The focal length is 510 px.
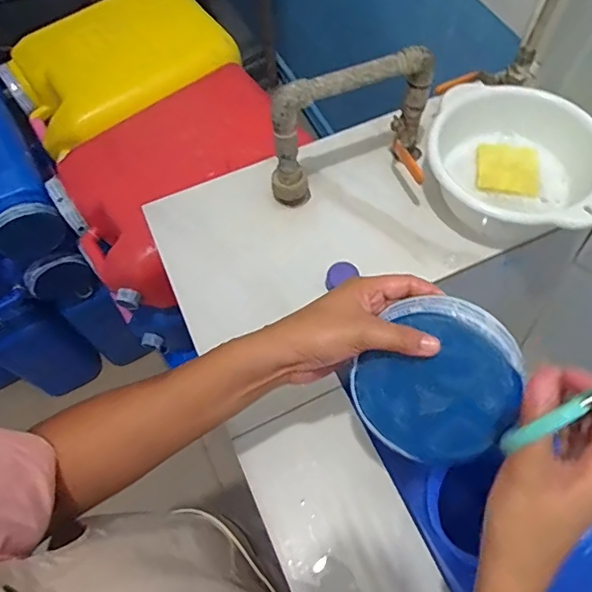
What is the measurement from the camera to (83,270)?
112.7 cm

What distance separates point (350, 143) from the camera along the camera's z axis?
2.362 feet

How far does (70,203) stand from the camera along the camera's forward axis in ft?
2.992

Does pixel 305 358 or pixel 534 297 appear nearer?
pixel 305 358

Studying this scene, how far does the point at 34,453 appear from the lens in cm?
35.3

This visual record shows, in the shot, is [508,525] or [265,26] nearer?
[508,525]

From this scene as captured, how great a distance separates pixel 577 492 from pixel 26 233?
97.2 cm

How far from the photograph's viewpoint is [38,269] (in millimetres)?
1060

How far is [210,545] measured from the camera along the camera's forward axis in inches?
19.41

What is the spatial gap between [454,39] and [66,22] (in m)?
0.806

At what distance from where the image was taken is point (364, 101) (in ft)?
4.119

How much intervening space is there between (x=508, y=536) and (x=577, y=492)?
1.75 inches

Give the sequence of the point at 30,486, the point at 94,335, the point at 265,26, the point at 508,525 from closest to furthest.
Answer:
the point at 508,525 < the point at 30,486 < the point at 94,335 < the point at 265,26

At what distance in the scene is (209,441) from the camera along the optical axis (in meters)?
1.505

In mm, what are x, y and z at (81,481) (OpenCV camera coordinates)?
(-157, 136, 384)

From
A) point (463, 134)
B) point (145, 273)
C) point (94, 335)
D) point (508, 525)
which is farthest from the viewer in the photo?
point (94, 335)

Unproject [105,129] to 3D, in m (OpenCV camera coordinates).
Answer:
(-0.351, -0.307, 0.953)

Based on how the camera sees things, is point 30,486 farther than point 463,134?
No

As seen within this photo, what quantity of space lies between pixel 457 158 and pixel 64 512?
583 mm

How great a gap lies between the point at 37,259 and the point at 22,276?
6.9cm

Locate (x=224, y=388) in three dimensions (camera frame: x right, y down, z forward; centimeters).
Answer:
(-5.2, 6.7, 37.4)

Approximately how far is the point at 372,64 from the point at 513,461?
432mm

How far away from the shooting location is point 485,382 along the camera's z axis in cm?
35.2
